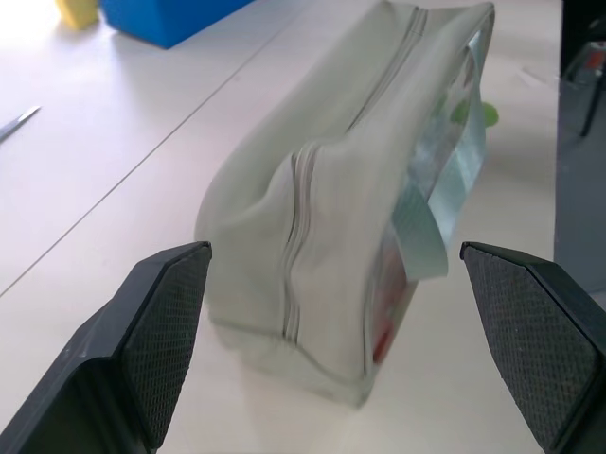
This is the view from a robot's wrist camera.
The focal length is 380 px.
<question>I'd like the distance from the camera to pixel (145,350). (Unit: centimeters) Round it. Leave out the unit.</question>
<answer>6</answer>
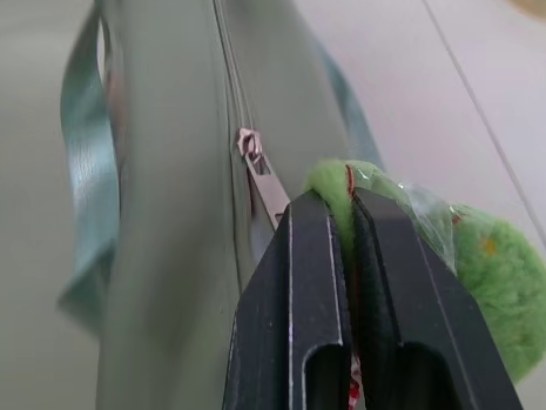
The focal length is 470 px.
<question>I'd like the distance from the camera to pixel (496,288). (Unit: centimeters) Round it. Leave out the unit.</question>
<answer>10</answer>
